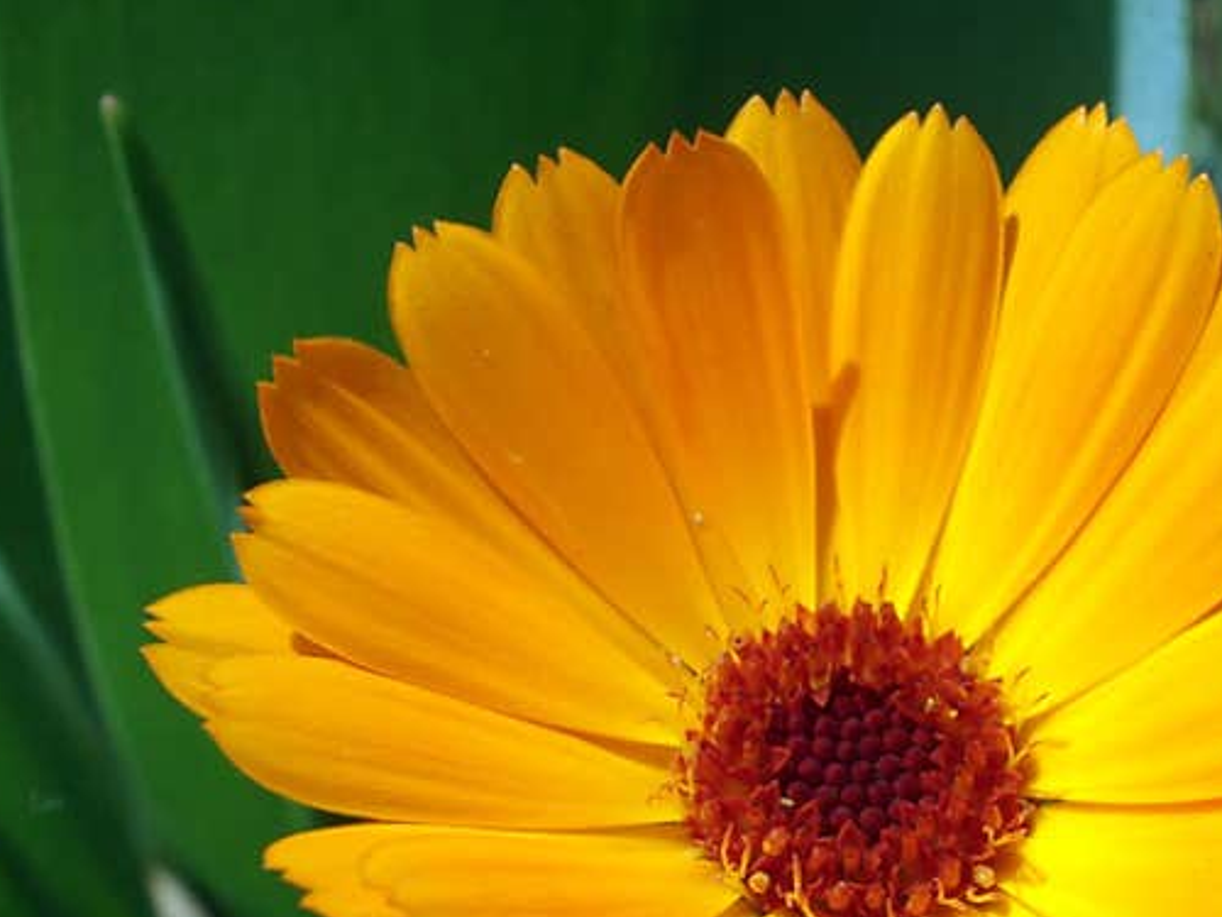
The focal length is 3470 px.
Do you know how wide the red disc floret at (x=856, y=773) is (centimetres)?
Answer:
1.7 centimetres
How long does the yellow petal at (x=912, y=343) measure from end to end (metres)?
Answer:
0.023 metres
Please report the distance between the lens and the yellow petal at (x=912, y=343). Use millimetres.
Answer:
166 millimetres
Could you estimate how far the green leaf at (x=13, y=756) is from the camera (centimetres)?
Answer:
20.1 centimetres
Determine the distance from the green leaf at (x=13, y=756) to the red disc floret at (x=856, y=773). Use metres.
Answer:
0.053 metres
